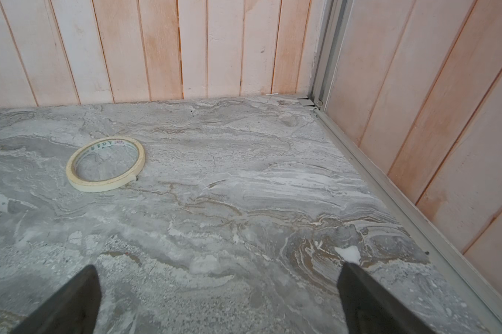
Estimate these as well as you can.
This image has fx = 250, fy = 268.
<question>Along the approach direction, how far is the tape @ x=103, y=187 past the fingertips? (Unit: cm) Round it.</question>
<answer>16</answer>
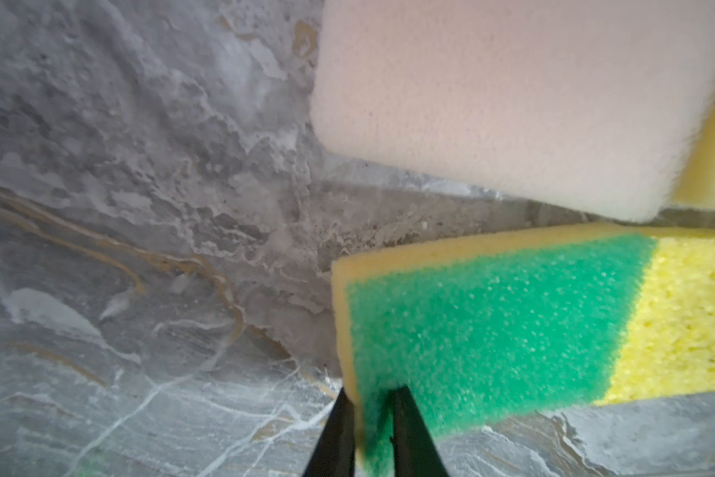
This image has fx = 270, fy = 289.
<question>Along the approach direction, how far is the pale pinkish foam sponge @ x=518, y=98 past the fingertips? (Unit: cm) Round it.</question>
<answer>2</answer>
